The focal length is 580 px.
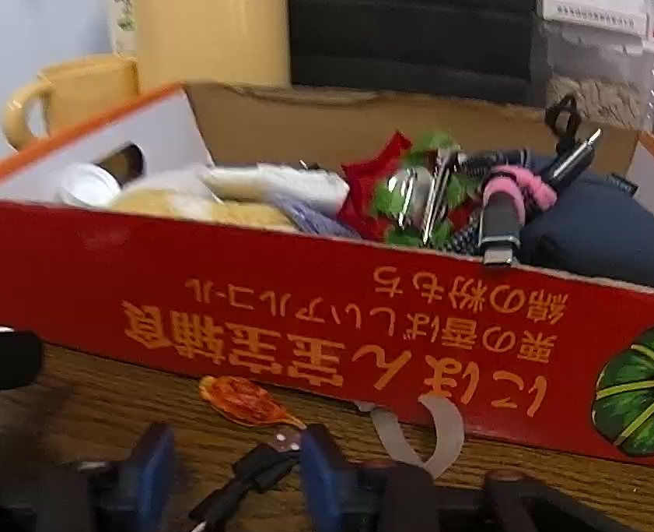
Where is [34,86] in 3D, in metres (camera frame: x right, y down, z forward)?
(-0.252, -0.163, 0.447)

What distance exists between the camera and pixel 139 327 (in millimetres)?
211

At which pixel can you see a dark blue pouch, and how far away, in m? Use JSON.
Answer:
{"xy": [609, 237], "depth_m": 0.177}

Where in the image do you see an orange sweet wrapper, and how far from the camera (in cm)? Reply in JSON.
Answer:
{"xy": [244, 401], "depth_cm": 19.6}

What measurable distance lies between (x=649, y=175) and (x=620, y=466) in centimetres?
19.8

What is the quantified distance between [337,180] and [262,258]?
0.11m

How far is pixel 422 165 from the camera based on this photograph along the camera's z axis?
0.23 meters

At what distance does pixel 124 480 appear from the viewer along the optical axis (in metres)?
0.09

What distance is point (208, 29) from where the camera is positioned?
17.44 inches

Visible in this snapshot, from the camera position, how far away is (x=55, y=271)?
0.21m

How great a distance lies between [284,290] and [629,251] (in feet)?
0.38

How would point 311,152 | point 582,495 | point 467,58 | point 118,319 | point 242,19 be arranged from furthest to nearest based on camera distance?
point 467,58 > point 242,19 > point 311,152 > point 118,319 > point 582,495

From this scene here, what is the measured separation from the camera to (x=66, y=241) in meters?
0.20

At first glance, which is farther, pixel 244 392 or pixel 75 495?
pixel 244 392

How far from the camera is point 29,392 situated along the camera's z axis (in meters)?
0.21

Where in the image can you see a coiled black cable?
[276,517]

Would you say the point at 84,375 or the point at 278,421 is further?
the point at 84,375

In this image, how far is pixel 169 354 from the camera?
21.5 cm

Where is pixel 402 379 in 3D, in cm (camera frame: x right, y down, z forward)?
(2.6, 3.8, 19.1)

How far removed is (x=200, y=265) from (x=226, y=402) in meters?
0.05
